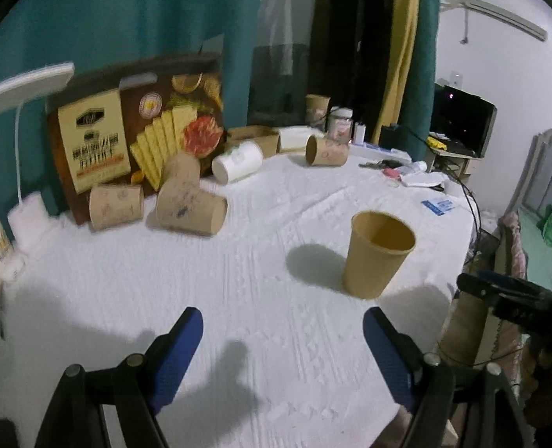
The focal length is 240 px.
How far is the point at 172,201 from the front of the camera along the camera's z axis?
303 mm

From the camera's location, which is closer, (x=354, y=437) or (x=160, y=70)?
(x=354, y=437)

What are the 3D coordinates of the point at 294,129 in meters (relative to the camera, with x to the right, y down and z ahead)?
(0.048, -0.252, 0.602)

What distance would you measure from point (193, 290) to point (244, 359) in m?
0.101

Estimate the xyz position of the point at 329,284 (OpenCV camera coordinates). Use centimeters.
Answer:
(6.3, 7.0, 27.0)

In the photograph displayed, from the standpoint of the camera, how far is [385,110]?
924 mm

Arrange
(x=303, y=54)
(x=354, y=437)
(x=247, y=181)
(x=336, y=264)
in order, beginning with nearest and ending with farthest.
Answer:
(x=354, y=437), (x=336, y=264), (x=247, y=181), (x=303, y=54)

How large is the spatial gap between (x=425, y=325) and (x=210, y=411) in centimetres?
24.1

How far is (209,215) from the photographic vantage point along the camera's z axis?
1.001 feet

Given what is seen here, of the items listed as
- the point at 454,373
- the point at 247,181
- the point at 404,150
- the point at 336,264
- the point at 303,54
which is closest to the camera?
the point at 454,373

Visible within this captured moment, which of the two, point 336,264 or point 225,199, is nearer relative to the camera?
point 336,264

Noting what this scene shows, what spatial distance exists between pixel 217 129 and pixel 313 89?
977 mm

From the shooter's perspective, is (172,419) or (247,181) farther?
(247,181)

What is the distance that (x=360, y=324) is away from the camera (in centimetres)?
22.5

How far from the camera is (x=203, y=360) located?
186mm

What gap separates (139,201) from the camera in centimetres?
33.0

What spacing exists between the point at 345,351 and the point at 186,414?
0.512ft

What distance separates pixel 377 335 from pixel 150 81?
1.476 ft

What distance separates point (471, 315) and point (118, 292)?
154.1cm

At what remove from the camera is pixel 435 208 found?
43.6 cm

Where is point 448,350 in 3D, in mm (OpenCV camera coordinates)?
(822, 580, 807)

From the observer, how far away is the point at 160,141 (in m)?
0.386

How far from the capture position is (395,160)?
613 mm
